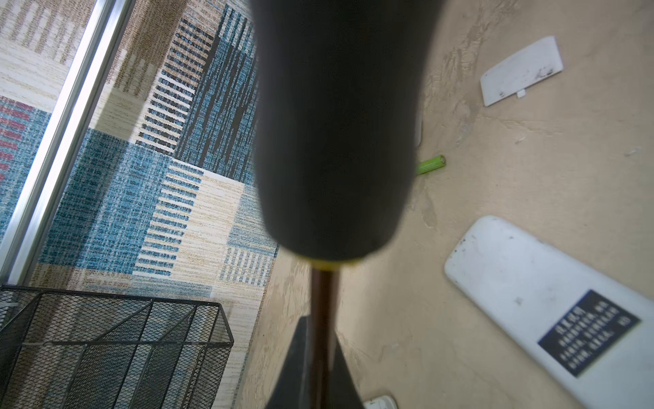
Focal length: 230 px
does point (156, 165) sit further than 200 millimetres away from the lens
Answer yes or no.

yes

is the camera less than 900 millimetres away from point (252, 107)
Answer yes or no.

yes

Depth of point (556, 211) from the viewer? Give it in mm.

about 146 millimetres

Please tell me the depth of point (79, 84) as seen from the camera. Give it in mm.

about 329 millimetres

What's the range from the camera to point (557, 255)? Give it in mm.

about 128 millimetres

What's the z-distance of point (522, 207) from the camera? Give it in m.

about 0.161 metres

